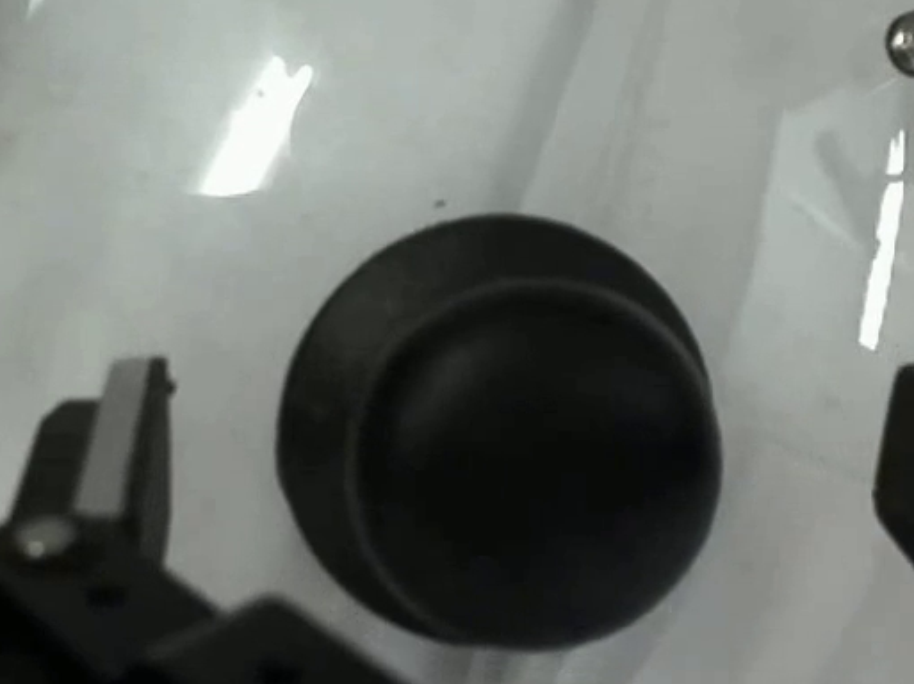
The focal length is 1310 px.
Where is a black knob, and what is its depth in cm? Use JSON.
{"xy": [542, 471], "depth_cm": 17.3}
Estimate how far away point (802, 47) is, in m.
0.210
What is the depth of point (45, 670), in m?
0.108
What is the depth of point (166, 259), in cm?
20.7
